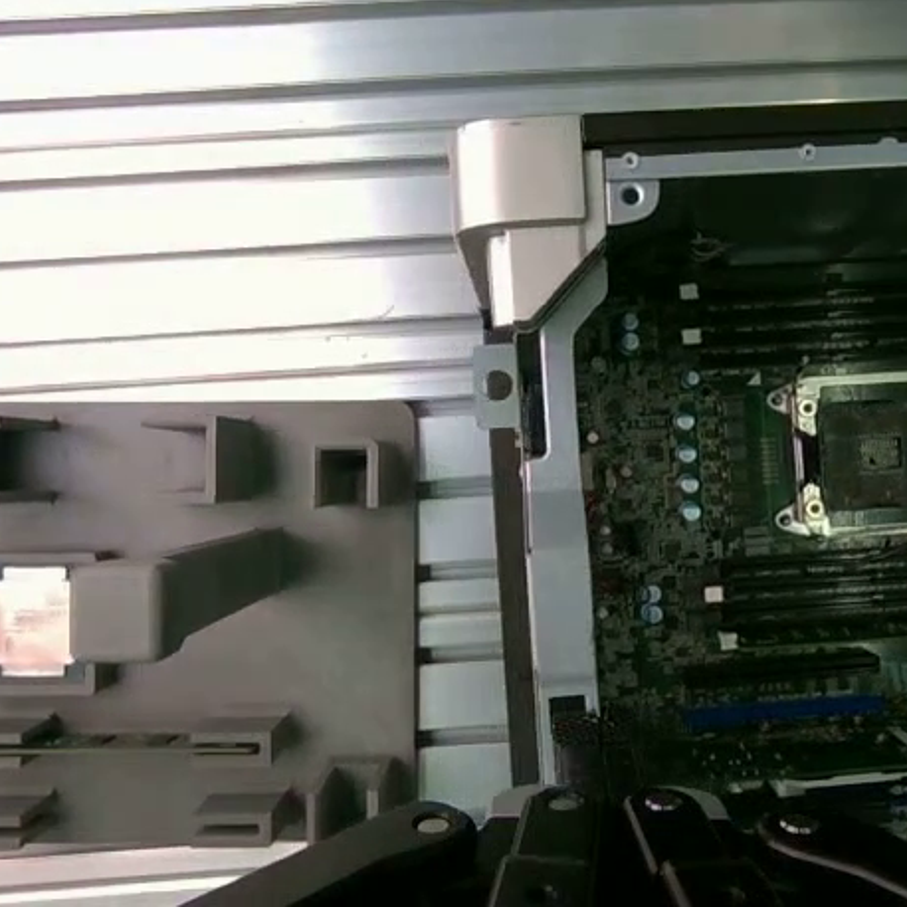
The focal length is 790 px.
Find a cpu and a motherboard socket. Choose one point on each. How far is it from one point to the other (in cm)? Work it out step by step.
Cpu: pixel (30, 616), depth ≈ 35.4 cm
Motherboard socket: pixel (880, 454), depth ≈ 36.3 cm
Offset across the image ≈ 39.6 cm
Depth offset = 36.3 − 35.4 = 0.9 cm
Distance = √(offset across the image² + depth offset²) = √(39.6² + 0.9²) = 39.6 cm
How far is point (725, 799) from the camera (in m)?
0.292
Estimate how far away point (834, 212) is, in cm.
27.8
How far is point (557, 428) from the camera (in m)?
0.227
